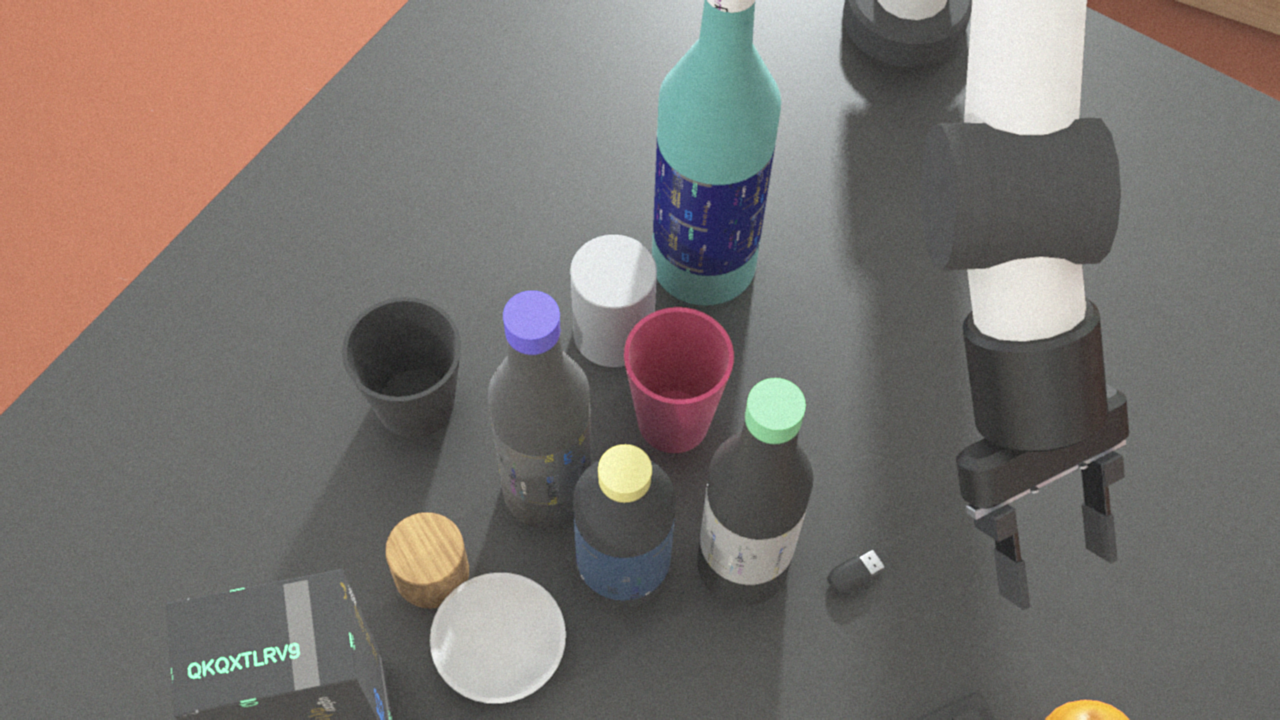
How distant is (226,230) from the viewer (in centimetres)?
111.1

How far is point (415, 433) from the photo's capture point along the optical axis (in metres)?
1.026

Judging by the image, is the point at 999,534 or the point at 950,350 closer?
the point at 999,534

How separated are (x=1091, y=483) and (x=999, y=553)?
0.068m

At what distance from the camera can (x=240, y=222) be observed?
1.115 meters

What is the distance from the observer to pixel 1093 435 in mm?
841

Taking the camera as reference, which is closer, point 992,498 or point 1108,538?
point 992,498

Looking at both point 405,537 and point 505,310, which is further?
point 405,537

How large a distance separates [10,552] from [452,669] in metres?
0.304

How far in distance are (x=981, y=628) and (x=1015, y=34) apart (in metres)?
0.400

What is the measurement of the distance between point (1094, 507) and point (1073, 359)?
0.438 feet

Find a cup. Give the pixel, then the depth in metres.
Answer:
(405, 363), 1.048 metres

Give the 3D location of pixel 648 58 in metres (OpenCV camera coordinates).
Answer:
(0.007, -0.236, 1.192)

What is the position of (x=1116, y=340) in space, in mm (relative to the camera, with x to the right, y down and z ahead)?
(337, -14, 1079)

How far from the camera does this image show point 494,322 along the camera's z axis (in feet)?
3.537

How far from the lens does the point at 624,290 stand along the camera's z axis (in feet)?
3.267

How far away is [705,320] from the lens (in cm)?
97.4

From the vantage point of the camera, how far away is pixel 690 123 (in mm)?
918
